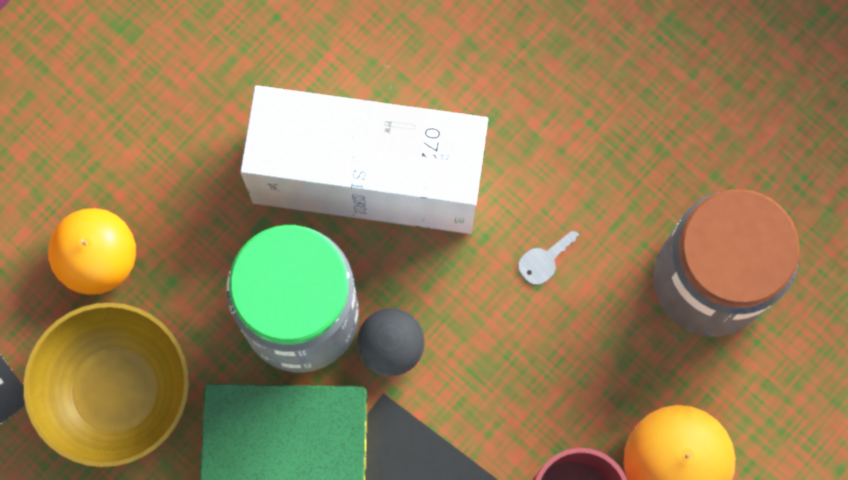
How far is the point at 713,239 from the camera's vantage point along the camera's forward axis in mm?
1212

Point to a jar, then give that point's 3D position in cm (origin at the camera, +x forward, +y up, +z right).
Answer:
(294, 298), at (119.1, -3.8, -8.5)

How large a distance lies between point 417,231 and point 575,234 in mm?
116

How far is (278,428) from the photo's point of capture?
4.211 ft

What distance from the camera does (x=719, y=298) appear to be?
47.44 inches

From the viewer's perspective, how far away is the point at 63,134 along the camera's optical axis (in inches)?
53.29

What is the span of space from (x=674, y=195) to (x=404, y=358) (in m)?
0.239

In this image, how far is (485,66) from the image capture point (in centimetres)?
136.5

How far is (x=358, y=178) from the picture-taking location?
124.6 centimetres

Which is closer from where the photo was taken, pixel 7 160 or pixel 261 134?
pixel 261 134

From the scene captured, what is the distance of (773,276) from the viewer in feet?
3.961

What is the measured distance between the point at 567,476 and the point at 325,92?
1.099 ft

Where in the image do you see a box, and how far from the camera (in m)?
(363, 159), 1.249 m

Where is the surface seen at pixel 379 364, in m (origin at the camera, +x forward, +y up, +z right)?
(1.281, -0.087, -0.031)

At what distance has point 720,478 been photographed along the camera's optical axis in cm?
124.5

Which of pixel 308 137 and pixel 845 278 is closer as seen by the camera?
pixel 308 137

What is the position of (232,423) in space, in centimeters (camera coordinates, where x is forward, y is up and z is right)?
(128.4, -12.9, -13.5)

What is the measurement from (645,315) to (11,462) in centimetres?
46.9
